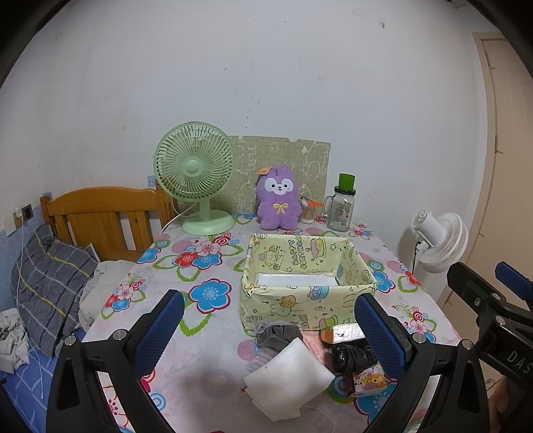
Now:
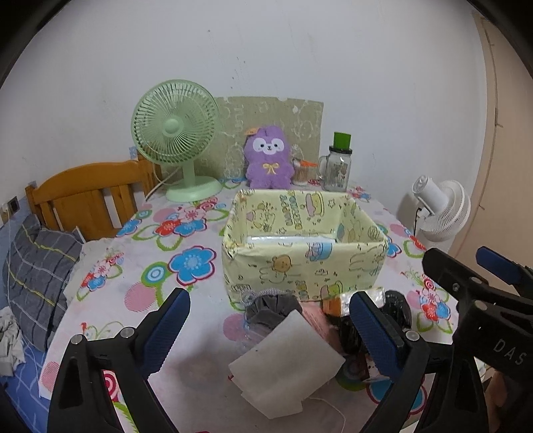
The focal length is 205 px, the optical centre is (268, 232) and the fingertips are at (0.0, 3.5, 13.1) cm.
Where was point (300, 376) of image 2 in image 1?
[300, 387]
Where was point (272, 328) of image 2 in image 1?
[279, 351]
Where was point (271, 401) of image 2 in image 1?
[275, 406]
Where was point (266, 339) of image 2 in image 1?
[273, 359]
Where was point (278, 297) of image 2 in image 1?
[284, 327]
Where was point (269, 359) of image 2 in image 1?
[275, 374]
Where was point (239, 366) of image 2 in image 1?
[251, 379]
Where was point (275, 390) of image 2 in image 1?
[279, 398]
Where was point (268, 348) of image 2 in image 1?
[275, 366]
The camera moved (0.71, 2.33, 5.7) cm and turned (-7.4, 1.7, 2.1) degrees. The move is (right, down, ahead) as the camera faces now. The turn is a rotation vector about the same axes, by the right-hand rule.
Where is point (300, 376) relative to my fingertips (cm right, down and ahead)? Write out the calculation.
In image 1: (300, 387)
Lens distortion: too large to triangulate
Estimated depth ≈ 14.6 cm
Right of the camera ≈ 2.8 cm
Down from the camera ≈ 12.6 cm
From the fingertips = (right, down, depth) − fingertips = (2.8, 12.6, 14.6) − (0.0, 3.5, 13.1) = (2.8, 9.1, 1.5) cm
Between the fingers? no
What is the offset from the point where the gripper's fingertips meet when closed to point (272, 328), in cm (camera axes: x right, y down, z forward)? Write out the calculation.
In image 1: (279, 351)
Lens distortion: too large to triangulate
Estimated depth ≈ 19.3 cm
Right of the camera ≈ 0.4 cm
Down from the camera ≈ 9.8 cm
From the fingertips = (right, down, depth) − fingertips = (0.4, 9.8, 19.3) − (0.0, 3.5, 13.1) = (0.4, 6.3, 6.2) cm
Between the fingers? no
